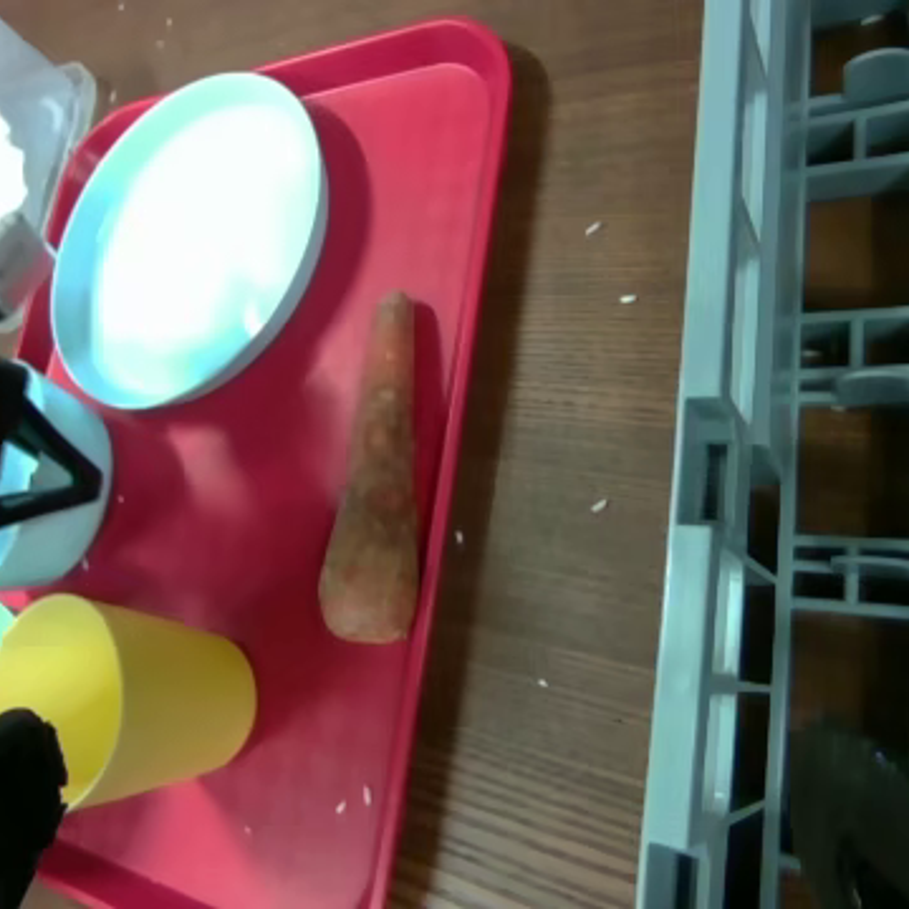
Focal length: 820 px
1. Because of the cup, which side of the frame is the risky lane, right or left?
left
2. Which way should the plate at <193, 236> slide to get closer to the centre of the photo, left or right?
right
3. Were the photo reflected across its vertical midline, where would the plate at <193, 236> end up, left or right?
right
